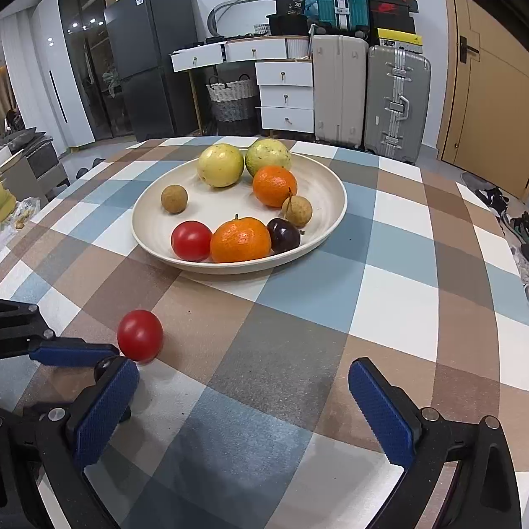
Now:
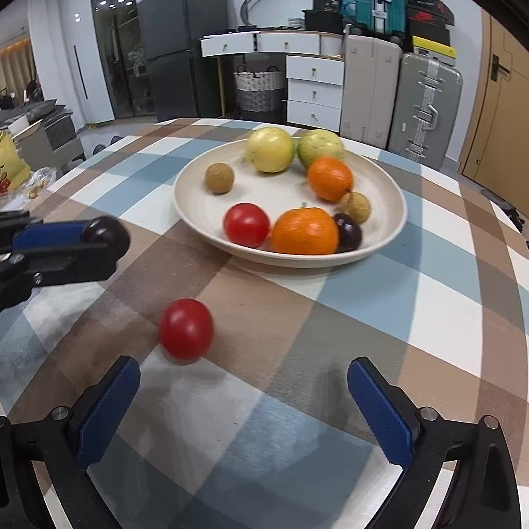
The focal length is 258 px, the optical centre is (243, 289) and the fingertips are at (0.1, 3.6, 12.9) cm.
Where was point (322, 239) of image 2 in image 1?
[250, 246]
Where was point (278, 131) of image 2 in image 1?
[224, 147]
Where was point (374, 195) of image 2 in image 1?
[321, 195]
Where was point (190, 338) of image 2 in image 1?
[141, 343]
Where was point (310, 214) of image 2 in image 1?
[240, 225]
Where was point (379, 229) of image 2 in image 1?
[322, 227]
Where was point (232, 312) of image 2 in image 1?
[181, 318]
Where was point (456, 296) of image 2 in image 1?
[407, 283]
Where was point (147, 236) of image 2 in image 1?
[115, 258]
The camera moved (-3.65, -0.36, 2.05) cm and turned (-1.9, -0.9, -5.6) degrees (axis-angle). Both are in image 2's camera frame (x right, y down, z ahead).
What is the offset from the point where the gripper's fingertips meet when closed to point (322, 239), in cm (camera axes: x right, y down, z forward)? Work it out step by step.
Same point in image 1: (250, 246)
Lens distortion: small
Corrected for the turn = (250, 246) rotated by (1.9, 0.9, 5.6) degrees = (259, 238)
Parallax in x = 259 - 322 = -63 px
Pixels from centre = 259 - 243 = 16 px
Depth = (focal length × move right - pixels from centre × move ahead) / parallax = (258 × (-3.65) - 16 × 2.05) / (-63) = (-941.7 - 32.8) / (-63) = -974.5 / (-63) = 15.5 cm
Right of the camera ≈ 5.0 cm
Down from the camera ≈ -3.1 cm
From the fingertips = (right, down, depth) - fingertips = (5.0, -3.1, 15.5) - (0.1, 3.6, 12.9) = (4.9, -6.7, 2.6) cm
Between the fingers? no
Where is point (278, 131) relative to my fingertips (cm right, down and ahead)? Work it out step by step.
Same point in image 1: (224, 147)
Lens distortion: too large to triangulate
Depth ≈ 22.7 cm
Right of the camera ≈ 3.6 cm
Down from the camera ≈ -16.2 cm
From the fingertips = (right, down, depth) - fingertips = (3.6, -16.2, 22.7) - (0.1, 3.6, 12.9) = (3.5, -19.8, 9.8) cm
Between the fingers? no
